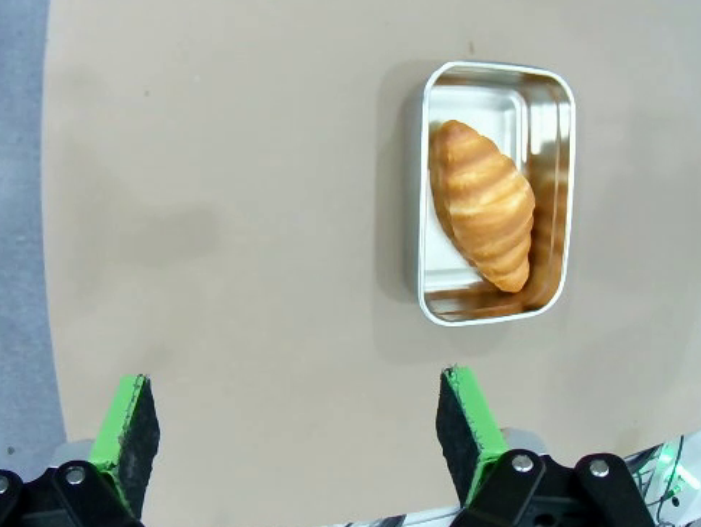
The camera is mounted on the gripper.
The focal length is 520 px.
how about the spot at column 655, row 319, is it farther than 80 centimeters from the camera no
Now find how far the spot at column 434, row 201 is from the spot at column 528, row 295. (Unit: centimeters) 11.7 centimeters
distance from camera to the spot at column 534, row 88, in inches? 15.6 inches
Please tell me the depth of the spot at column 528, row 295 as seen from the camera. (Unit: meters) 0.428 meters
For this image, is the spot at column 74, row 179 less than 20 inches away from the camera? yes
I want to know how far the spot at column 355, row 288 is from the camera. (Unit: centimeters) 41.0 centimeters
